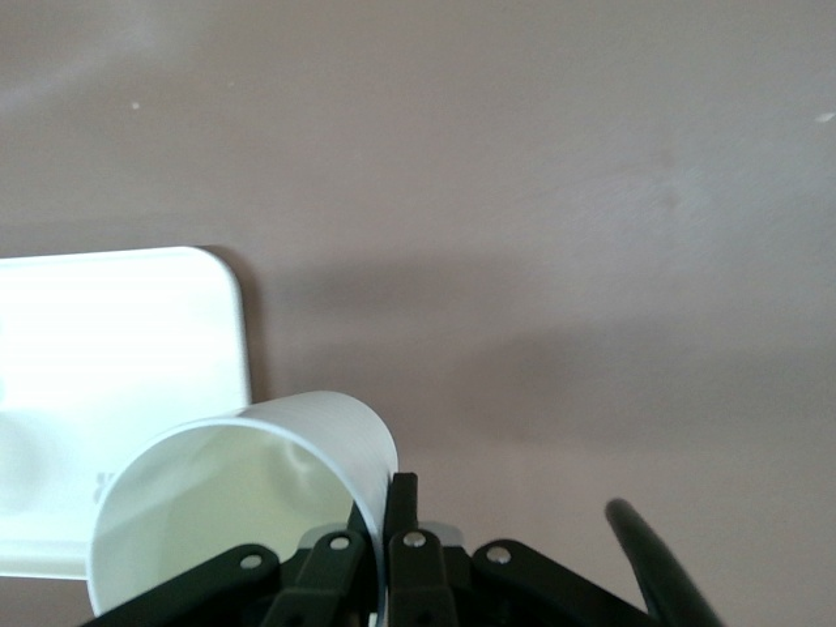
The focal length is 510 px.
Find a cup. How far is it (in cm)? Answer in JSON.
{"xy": [265, 473], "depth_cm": 20.5}
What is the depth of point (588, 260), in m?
0.279
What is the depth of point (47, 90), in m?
0.318
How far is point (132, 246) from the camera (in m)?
0.321
